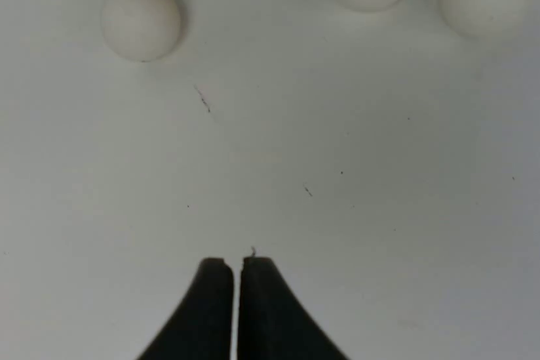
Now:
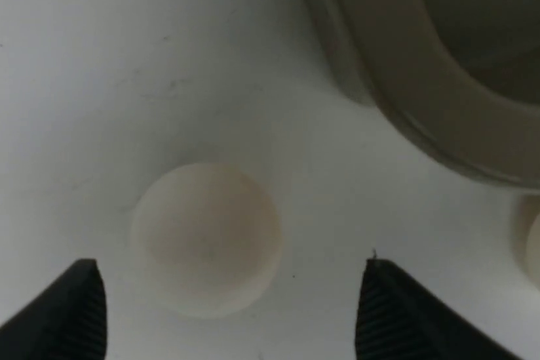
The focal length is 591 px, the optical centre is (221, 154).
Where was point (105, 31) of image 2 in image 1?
out of view
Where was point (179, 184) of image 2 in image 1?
out of view
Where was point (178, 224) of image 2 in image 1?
[110, 9]
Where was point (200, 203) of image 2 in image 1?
out of view
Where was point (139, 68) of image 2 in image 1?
out of view
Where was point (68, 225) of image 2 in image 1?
[75, 49]
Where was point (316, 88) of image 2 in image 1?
out of view
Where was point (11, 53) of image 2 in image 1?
out of view
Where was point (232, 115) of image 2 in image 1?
out of view
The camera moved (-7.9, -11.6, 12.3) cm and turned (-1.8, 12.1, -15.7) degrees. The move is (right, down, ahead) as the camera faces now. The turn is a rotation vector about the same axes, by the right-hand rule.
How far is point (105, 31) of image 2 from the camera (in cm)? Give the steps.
In image 1: out of view, so can't triangulate
Depth ≈ 18.7 cm
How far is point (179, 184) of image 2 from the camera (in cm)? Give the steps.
In image 1: out of view, so can't triangulate
Depth ≈ 15.3 cm
